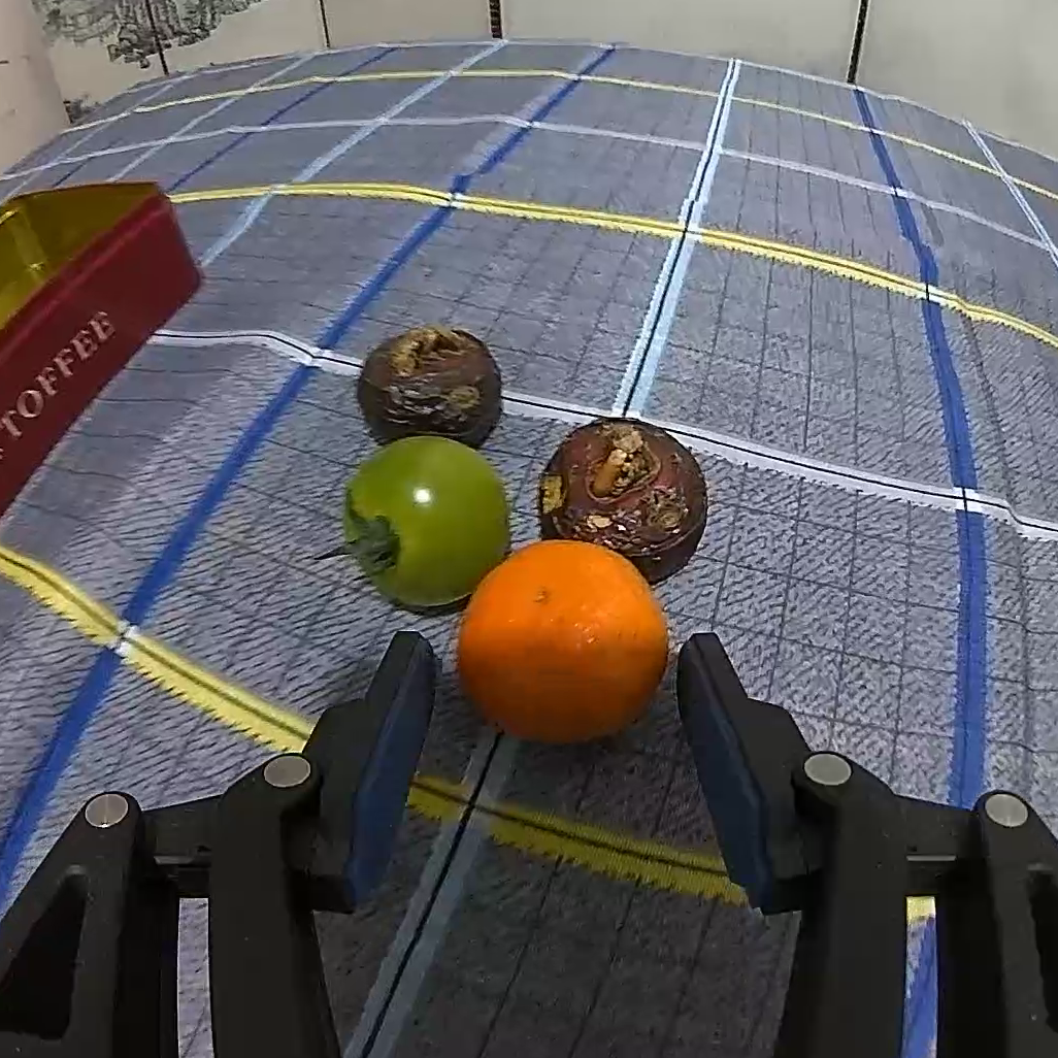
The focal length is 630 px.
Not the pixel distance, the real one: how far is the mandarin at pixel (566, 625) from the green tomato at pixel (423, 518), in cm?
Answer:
The distance is about 3.8 cm.
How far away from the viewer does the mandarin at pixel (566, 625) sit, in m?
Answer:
That's 0.104 m.
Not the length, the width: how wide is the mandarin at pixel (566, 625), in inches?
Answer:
Around 1.5 in across.
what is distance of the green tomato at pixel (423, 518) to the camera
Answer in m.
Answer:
The camera is 0.123 m from the green tomato at pixel (423, 518).
